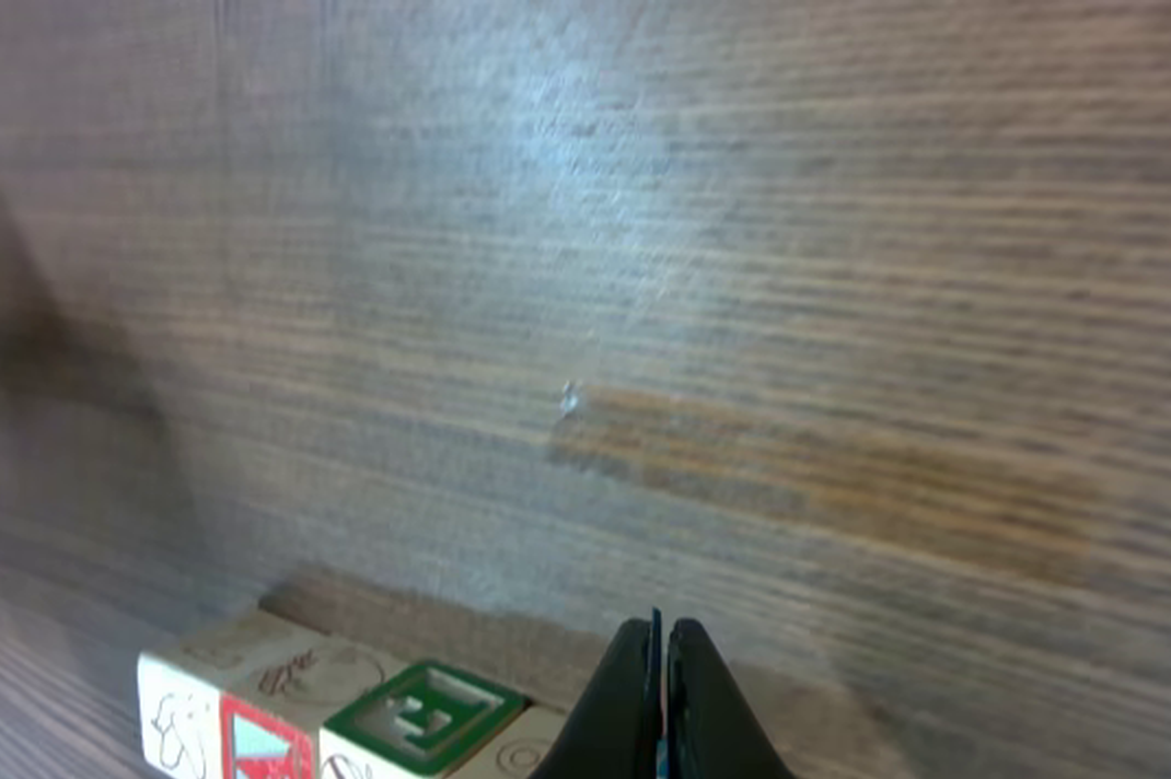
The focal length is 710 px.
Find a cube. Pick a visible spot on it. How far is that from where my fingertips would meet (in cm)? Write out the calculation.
Where the fingertips would meet: at (661, 652), depth ≈ 9.5 cm
Cube: at (399, 740), depth ≈ 13.4 cm
Forward = object depth − fingertip depth = 13.4 − 9.5 = 3.9 cm
Right of the fingertips ≈ -5.0 cm
Down from the fingertips ≈ 3.2 cm
Distance = √(forward² + right² + down²) = √(3.9² + (-5.0)² + 3.2²) = 7.1 cm
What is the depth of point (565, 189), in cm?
13.3
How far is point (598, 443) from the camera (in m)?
0.135
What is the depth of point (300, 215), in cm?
16.4
